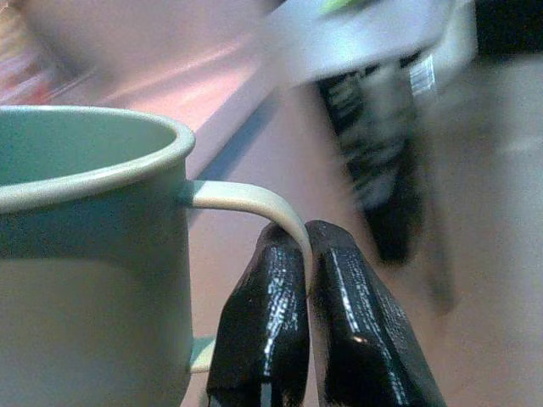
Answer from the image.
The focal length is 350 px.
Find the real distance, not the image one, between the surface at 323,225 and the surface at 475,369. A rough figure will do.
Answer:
94 centimeters
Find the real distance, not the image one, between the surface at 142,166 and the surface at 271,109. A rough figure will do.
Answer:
42 centimeters
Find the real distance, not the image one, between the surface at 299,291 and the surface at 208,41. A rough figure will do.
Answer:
45 centimeters
